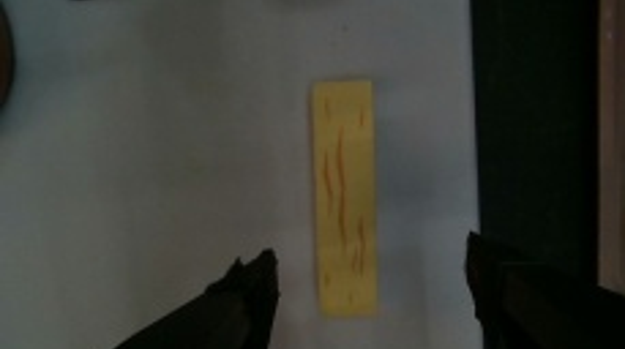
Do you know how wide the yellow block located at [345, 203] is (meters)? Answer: 0.028
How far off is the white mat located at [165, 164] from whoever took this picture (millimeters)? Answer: 201
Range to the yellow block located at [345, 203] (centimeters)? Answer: 20.0
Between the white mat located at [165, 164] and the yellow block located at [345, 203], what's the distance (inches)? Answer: 3.4
